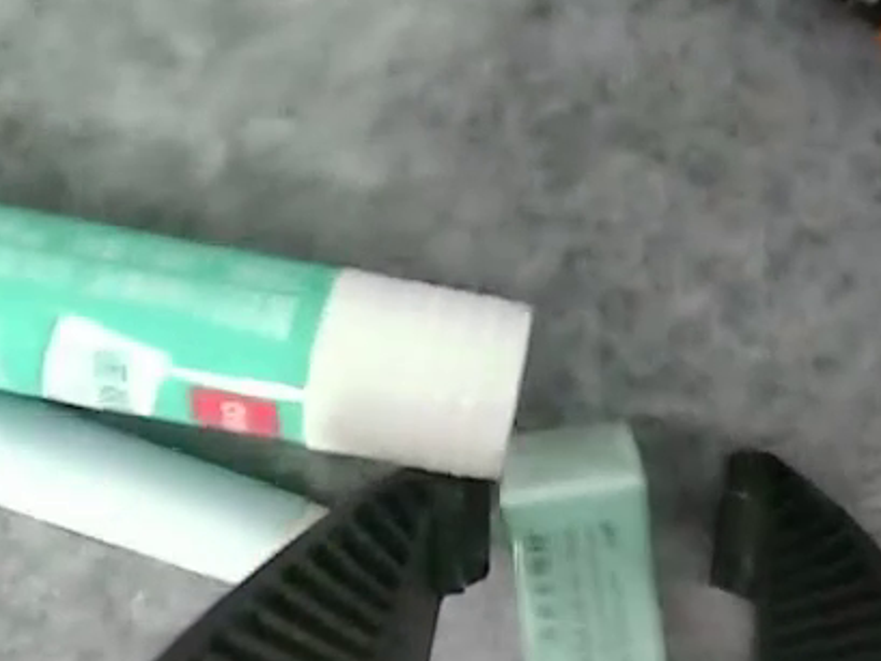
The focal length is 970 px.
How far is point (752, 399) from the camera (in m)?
0.118
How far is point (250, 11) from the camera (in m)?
0.105
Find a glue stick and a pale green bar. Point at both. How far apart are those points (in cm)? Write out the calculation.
Glue stick: at (186, 334), depth: about 10.5 cm
Pale green bar: at (591, 657), depth: about 11.3 cm
Gap across the image: about 5.8 cm
Depth gap = 11.3 - 10.5 = 0.8 cm
Straight-line distance = sqrt(gap across the image^2 + depth gap^2) = sqrt(5.8^2 + 0.8^2) = 5.9 cm
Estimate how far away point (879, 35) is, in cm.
10.6
